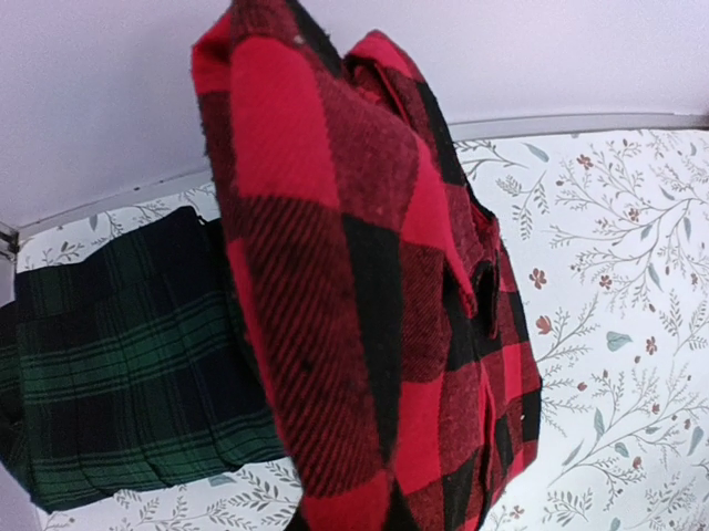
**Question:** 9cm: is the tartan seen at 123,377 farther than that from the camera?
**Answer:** yes

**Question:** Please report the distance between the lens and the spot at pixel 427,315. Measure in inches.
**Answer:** 4.2in

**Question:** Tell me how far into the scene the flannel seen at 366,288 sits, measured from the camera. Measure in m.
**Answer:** 0.061m

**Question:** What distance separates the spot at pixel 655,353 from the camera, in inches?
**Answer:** 10.6in

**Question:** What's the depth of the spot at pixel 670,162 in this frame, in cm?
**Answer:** 33.3cm

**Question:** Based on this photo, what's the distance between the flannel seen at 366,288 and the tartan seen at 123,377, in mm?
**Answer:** 243mm

